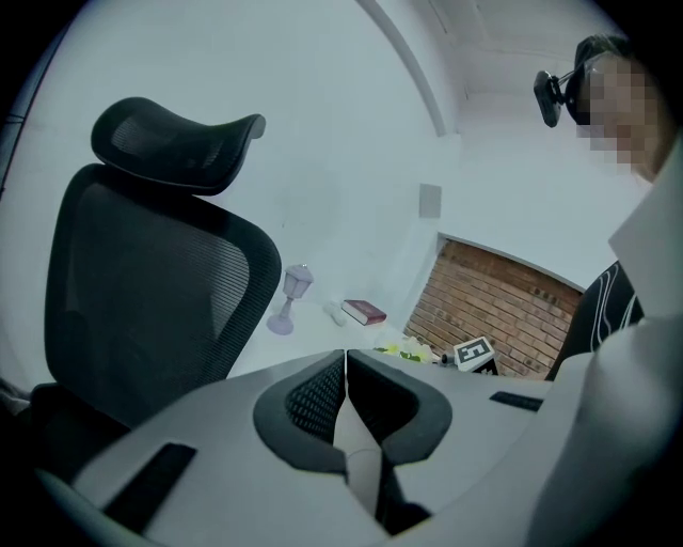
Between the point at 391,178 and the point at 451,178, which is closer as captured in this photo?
the point at 391,178

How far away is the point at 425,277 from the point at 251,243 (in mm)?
1121

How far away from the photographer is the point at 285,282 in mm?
378

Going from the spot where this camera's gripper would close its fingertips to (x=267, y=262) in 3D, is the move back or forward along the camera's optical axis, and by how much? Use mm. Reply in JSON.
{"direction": "forward", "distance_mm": 90}

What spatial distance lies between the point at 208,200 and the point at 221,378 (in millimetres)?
389

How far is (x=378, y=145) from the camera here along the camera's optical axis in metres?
0.582

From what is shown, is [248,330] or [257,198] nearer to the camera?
[248,330]

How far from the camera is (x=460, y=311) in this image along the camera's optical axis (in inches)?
36.20

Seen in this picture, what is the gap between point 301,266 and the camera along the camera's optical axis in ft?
1.271

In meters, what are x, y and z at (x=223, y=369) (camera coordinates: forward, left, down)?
(0.172, 0.164, 0.134)

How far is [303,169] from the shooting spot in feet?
1.440

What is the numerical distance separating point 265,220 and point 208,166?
30.5 centimetres

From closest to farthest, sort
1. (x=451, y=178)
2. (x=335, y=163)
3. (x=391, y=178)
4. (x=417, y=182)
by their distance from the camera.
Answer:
(x=335, y=163) < (x=391, y=178) < (x=417, y=182) < (x=451, y=178)

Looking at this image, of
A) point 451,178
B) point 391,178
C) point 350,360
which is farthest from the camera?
point 451,178

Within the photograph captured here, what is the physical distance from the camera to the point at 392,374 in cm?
7.2

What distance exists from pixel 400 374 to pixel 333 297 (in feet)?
2.194

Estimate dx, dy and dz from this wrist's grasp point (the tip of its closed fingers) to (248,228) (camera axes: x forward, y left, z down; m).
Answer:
(0.088, 0.137, -0.113)

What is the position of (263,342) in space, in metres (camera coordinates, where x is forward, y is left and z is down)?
(0.328, 0.181, 0.161)

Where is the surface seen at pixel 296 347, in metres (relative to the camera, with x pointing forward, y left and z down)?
(0.368, 0.115, 0.187)

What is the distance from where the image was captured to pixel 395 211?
2.666 feet

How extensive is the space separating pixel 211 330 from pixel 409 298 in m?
1.051

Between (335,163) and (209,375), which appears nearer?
(209,375)

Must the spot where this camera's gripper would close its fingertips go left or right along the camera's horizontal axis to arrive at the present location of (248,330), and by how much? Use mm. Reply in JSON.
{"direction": "left", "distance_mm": 133}

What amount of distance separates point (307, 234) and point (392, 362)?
1.677ft

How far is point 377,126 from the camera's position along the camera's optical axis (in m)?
0.536

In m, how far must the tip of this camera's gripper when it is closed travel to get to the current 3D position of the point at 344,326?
0.513

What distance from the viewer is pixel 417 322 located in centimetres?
109.3
